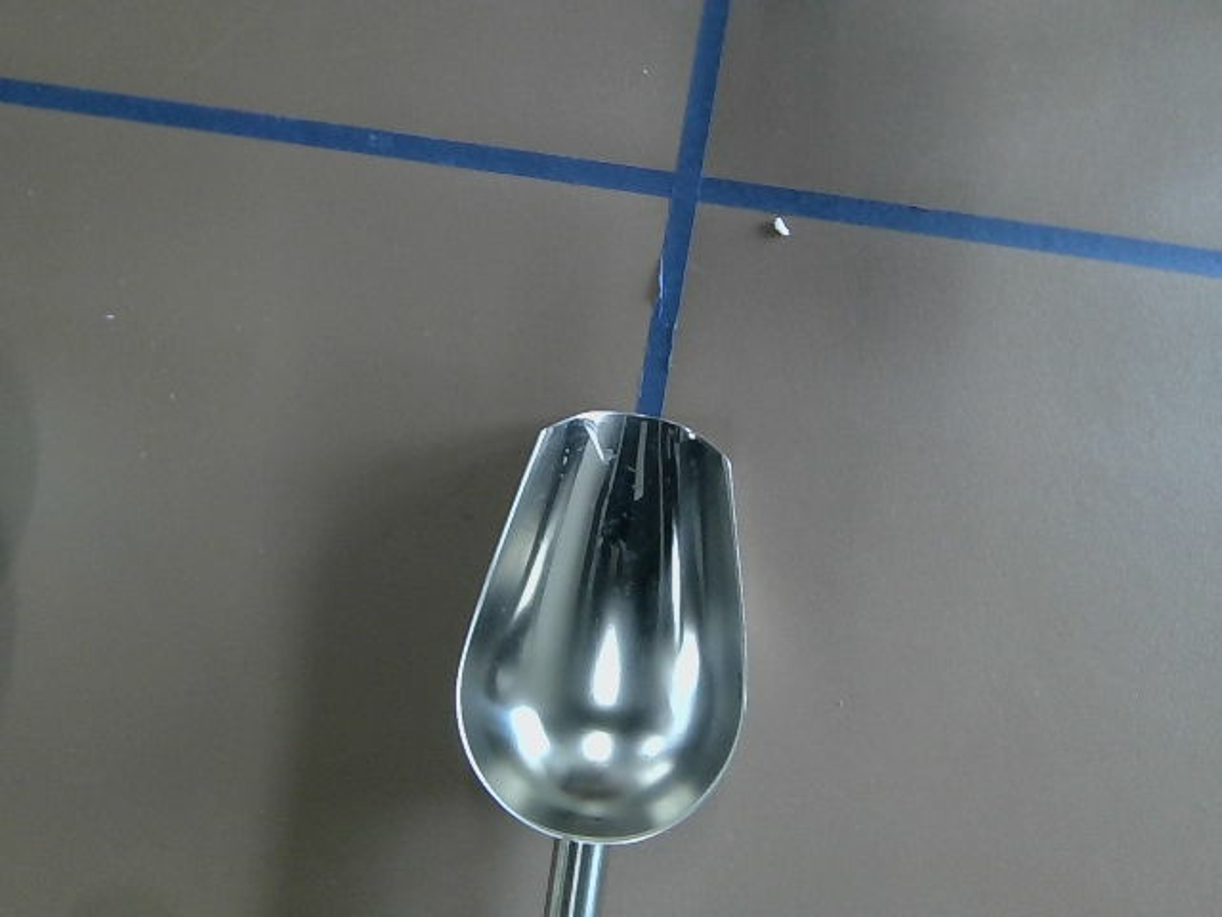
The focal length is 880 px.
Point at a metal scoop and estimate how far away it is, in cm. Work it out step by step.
Location: (600, 673)
Edges: (461, 664), (743, 664)
Apparent size = 743 - 461 = 282 px
Actual size ≈ 9.8 cm
Distance from the camera = focal length × actual size / apparent size = 880 × 9.8 / 282 = 30.6 cm
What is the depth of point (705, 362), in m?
0.337
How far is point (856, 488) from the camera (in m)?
0.335
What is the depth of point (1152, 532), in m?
0.330
